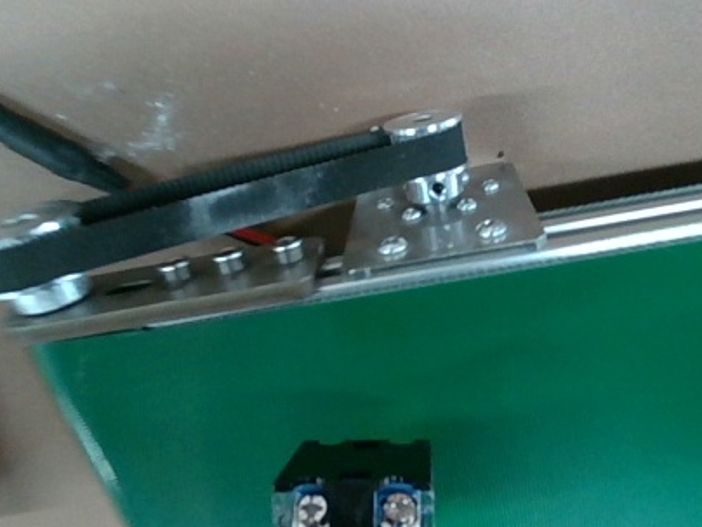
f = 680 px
Say the depth of point [685, 308]. Use cm. Answer: 15.9
what depth is point [461, 279] at
Use cm. Answer: 15.9
Who is nearer to the camera, point [134, 300] or point [699, 166]? Answer: point [134, 300]
Is point [511, 35] less than 10 cm out from the lens? Answer: no
Point [699, 166] and point [511, 35]: distance (cm)? Answer: 7.5
Tell me the distance from the viewpoint to point [430, 470]. Use cm. Answer: 12.8
I'm wondering how far point [685, 308] is from point [134, 300]. Use cm. Answer: 13.6
